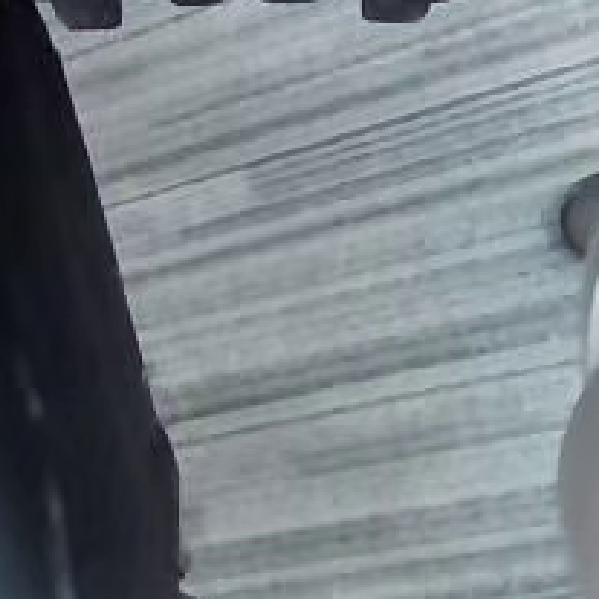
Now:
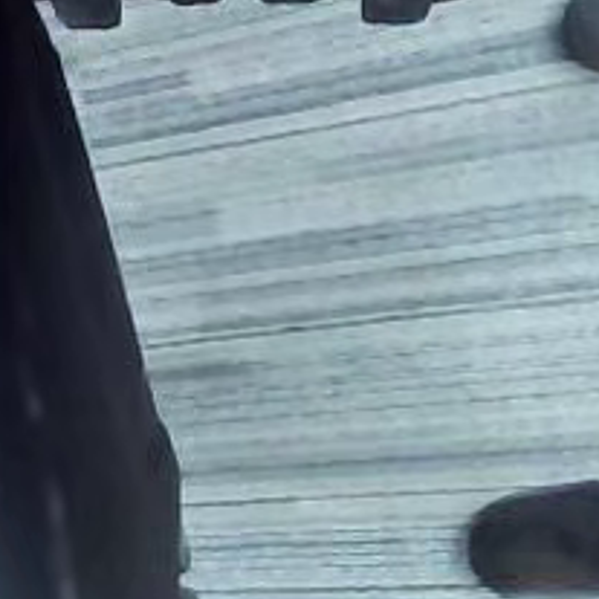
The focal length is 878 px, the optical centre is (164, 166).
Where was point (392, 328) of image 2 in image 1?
out of view
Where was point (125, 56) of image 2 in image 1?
hidden
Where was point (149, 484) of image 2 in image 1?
on the gripper
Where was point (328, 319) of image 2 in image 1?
out of view
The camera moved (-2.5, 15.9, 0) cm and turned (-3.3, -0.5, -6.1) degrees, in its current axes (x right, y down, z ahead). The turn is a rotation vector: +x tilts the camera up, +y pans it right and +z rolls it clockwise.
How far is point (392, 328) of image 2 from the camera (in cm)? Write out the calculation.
Match in image 1: out of view, so can't triangulate
Depth by eye ~ 56.8 cm
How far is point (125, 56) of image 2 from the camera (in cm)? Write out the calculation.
Match in image 1: hidden, so can't triangulate
Depth by eye ~ 62.5 cm
